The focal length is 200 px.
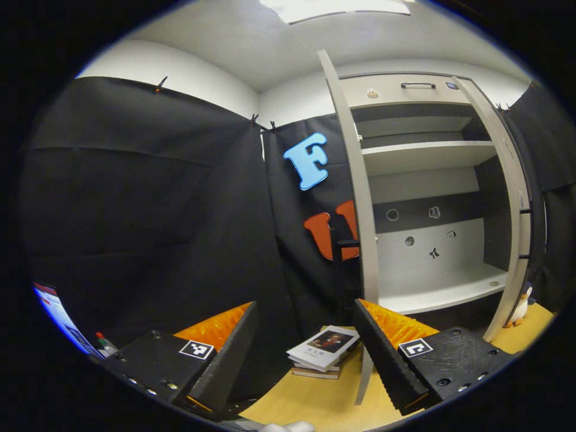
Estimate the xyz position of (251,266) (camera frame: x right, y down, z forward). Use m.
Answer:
(-0.185, 0.276, 0.913)

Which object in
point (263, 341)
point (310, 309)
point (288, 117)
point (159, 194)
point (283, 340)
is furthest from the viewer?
point (288, 117)

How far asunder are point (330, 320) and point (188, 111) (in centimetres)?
152.9

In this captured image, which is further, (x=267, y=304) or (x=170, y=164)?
(x=267, y=304)

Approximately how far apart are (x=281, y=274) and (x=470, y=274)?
96.0 centimetres

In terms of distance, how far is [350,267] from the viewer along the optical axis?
38.62 inches

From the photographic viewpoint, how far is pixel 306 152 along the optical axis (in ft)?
3.463

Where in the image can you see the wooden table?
(318, 402)

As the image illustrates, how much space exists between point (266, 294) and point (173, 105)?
3.724 ft

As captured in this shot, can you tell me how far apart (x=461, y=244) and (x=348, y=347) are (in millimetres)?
602

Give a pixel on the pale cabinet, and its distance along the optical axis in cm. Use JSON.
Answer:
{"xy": [432, 180], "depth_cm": 52.6}

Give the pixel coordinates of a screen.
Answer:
[57, 312]

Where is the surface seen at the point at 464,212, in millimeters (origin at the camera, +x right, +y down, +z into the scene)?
(626, -21, 477)

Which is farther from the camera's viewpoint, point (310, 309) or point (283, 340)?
point (310, 309)

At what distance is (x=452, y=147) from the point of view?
31.8 cm

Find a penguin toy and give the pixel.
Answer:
(522, 305)

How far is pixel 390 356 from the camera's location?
0.059 meters

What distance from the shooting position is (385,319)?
0.100 metres

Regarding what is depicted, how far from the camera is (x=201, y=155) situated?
0.756 metres

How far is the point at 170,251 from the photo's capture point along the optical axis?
60.9 cm

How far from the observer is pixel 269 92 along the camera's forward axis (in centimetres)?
165.7
